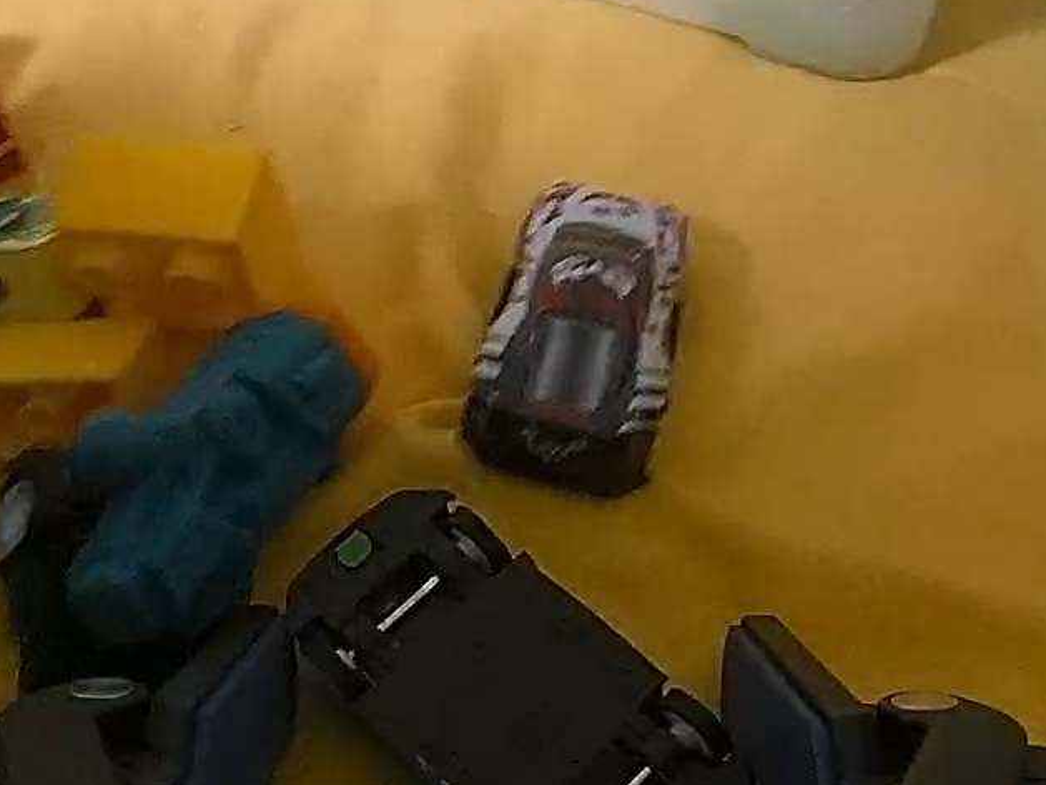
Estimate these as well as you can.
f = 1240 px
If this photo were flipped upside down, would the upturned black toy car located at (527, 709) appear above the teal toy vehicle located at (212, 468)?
yes

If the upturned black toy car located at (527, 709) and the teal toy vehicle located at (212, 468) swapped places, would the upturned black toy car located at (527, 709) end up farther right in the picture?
no

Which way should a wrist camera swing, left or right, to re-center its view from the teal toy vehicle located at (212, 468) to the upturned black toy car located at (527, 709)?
right

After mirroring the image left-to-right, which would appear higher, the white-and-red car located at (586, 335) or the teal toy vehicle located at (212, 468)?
the white-and-red car

